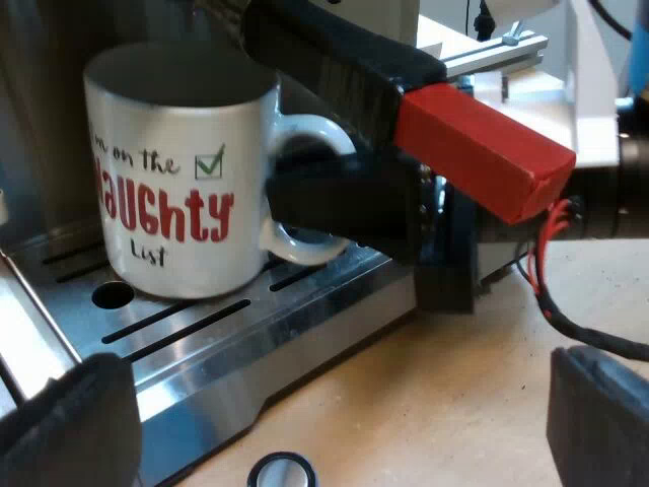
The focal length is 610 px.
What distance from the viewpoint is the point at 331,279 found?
1.028 ft

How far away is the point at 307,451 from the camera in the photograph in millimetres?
300

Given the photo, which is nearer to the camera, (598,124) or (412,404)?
(598,124)

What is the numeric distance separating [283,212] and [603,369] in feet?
0.619

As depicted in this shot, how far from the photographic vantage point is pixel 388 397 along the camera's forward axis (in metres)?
0.330

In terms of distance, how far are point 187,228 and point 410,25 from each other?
0.232m

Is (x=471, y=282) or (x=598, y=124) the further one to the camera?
(x=598, y=124)

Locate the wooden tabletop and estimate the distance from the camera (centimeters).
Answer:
[426, 406], 32.8 centimeters

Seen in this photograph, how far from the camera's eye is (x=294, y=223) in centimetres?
27.4

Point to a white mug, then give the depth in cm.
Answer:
(183, 172), 24.9 cm

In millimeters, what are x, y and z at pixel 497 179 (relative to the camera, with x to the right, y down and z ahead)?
(40, -20, 151)

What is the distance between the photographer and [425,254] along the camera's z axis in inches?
8.43

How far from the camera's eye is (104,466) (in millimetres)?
106

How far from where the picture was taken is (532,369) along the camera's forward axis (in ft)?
1.167

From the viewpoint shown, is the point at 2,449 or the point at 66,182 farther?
the point at 66,182

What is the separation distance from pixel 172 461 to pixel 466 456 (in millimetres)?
142

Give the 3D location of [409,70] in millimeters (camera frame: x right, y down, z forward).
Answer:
(21, -52, 171)

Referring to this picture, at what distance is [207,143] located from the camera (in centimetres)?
24.4

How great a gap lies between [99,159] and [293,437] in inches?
6.25
